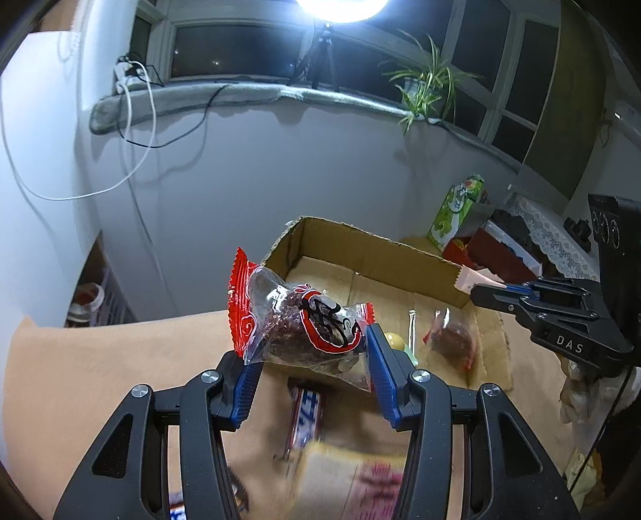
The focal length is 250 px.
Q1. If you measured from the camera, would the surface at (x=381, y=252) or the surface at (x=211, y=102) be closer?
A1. the surface at (x=381, y=252)

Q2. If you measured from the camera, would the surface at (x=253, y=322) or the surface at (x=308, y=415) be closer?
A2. the surface at (x=253, y=322)

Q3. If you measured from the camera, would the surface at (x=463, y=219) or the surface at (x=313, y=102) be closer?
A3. the surface at (x=313, y=102)

